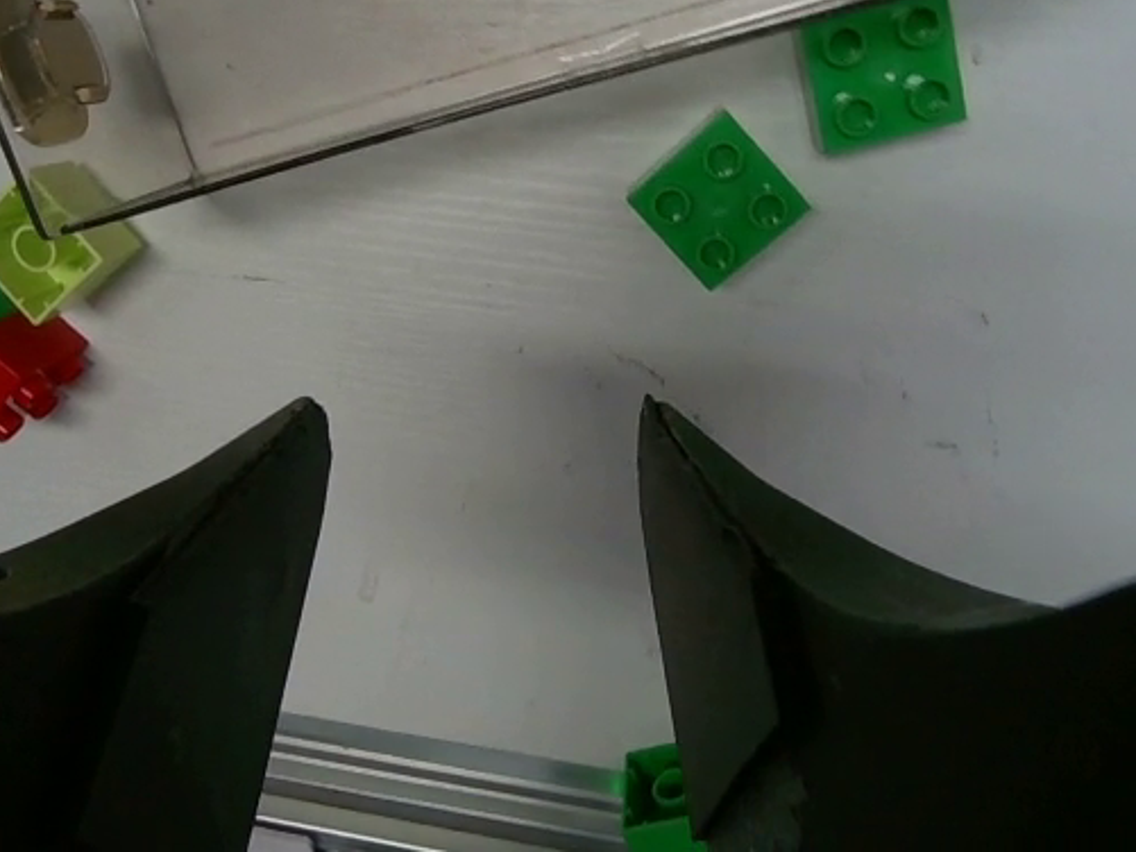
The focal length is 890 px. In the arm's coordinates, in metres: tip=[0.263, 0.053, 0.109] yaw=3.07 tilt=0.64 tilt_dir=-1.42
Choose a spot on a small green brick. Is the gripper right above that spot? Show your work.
Small green brick: at (717, 200)
Where the gripper would land: (558, 285)
Gap right in the picture: about 0.040 m
Gap up in the picture: about 0.027 m
Picture right, in the arm's axes = (cos(yaw), sin(yaw)) = (cos(3.07), sin(3.07)) = (-0.997, 0.072)
Picture up, in the arm's axes = (-sin(yaw), cos(yaw)) = (-0.072, -0.997)
Move = gap right * picture right + gap up * picture up = 0.040 * (-0.997, 0.072) + 0.027 * (-0.072, -0.997) = (-0.042, -0.024) m
New position = tip + move = (0.263, 0.053) + (-0.042, -0.024) = (0.221, 0.029) m
Length of the move = sqrt((-0.042)^2 + (-0.024)^2) = 0.048 m
Lined up (within 0.02 m)? 0.048 >= 0.02, so no
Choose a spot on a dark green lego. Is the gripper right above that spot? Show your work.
Dark green lego: at (663, 812)
Where the gripper would land: (558, 285)
Gap right in the picture: about 0.036 m
Gap up in the picture: about -0.159 m
Picture right, in the arm's axes = (cos(yaw), sin(yaw)) = (cos(3.07), sin(3.07)) = (-0.997, 0.072)
Picture up, in the arm's axes = (-sin(yaw), cos(yaw)) = (-0.072, -0.997)
Move = gap right * picture right + gap up * picture up = 0.036 * (-0.997, 0.072) + (-0.159) * (-0.072, -0.997) = (-0.024, 0.161) m
New position = tip + move = (0.263, 0.053) + (-0.024, 0.161) = (0.239, 0.214) m
Length of the move = sqrt((-0.024)^2 + 0.161^2) = 0.163 m
Lined up (within 0.02 m)? 0.163 >= 0.02, so no
